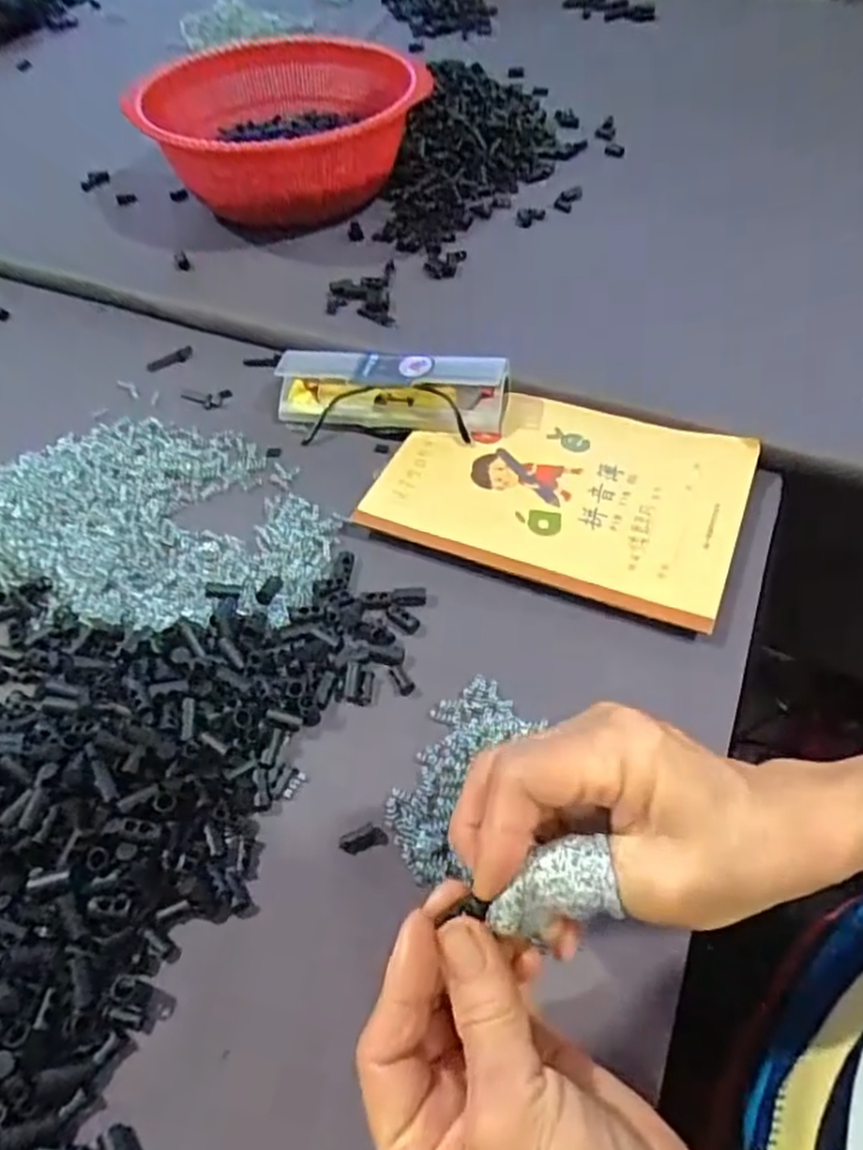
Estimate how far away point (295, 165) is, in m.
0.596
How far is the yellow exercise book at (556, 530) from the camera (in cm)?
44.6
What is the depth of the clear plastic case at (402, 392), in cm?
48.4
